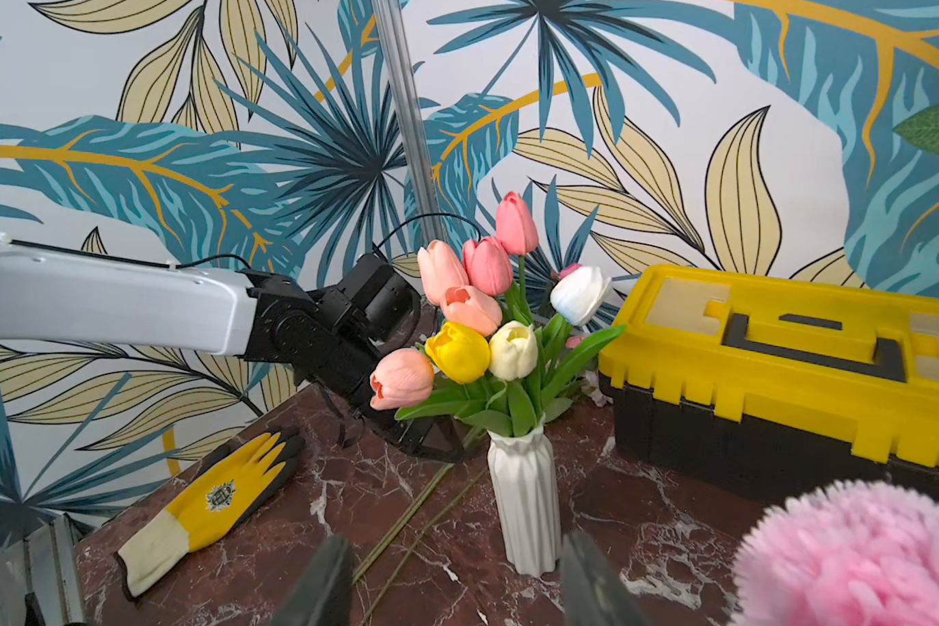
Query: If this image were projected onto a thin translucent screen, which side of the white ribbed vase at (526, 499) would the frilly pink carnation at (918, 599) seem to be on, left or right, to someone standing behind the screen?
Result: left
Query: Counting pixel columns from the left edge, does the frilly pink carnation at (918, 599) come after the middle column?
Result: yes
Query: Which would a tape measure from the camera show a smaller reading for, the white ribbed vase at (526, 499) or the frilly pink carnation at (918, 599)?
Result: the frilly pink carnation
